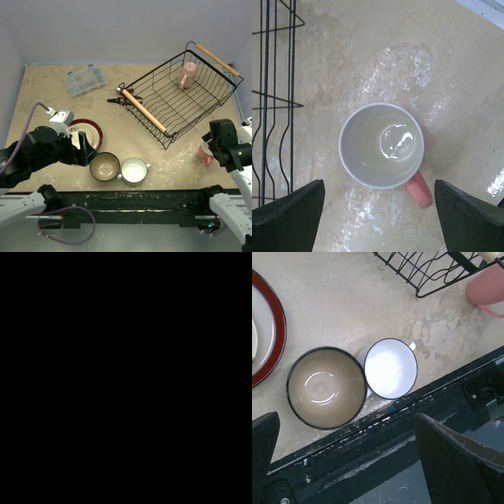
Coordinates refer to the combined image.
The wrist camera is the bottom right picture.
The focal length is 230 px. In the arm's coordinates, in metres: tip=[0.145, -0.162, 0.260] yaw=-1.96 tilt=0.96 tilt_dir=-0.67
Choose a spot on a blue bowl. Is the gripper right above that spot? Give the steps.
Blue bowl: at (326, 387)
Where the gripper would land: (298, 403)
Error right in the image ≈ 0.052 m
Error up in the image ≈ 0.027 m
Image right, in the arm's axes = (cos(yaw), sin(yaw)) = (cos(-1.96), sin(-1.96)) = (-0.379, -0.925)
Image up, in the arm's axes = (-sin(yaw), cos(yaw)) = (0.925, -0.379)
Move = error right × image right + error up × image up = 0.052 × (-0.379, -0.925) + 0.027 × (0.925, -0.379) = (0.005, -0.058) m
Target = tip + move = (0.145, -0.162) + (0.005, -0.058) = (0.150, -0.220) m
Length of the move = √(0.005² + (-0.058)²) = 0.058 m
Lined up (within 0.02 m)? 0.058 ≥ 0.02, so no
